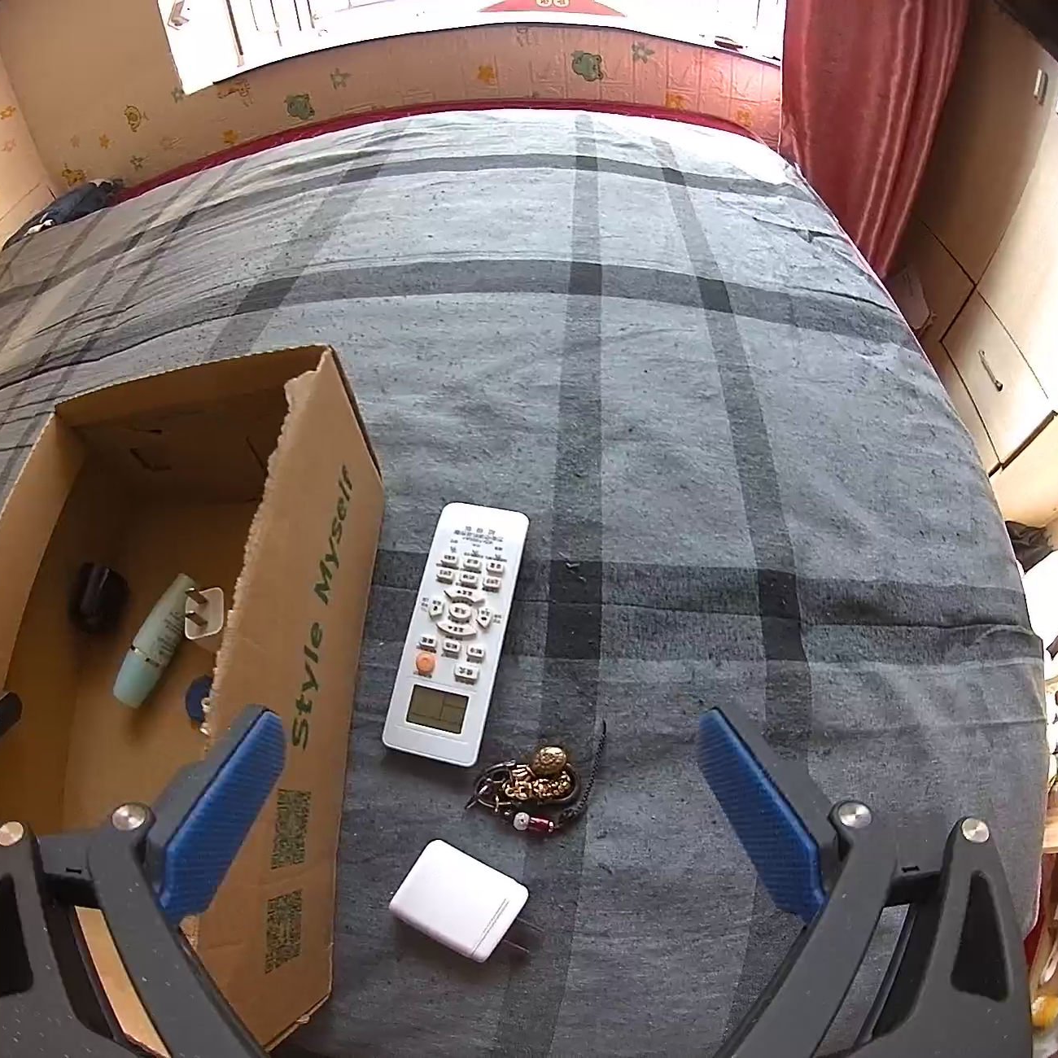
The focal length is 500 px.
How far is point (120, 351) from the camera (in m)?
0.418
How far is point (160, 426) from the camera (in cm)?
23.8
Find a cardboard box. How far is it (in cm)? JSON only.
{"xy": [189, 472], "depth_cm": 27.8}
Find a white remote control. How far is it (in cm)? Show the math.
Position in the image: (469, 574)
Opposite edges: (427, 756), (482, 507)
Apparent size = sqrt((482 - 427)^2 + (756 - 507)^2) = 255 px
Actual size ≈ 13.1 cm
Distance from the camera = focal length * actual size / apparent size = 500 * 13.1 / 255 = 25.7 cm
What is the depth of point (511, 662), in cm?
24.6
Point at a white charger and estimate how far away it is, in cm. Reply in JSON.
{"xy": [461, 902], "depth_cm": 17.9}
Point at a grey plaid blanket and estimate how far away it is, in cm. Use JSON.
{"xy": [618, 332], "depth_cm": 34.6}
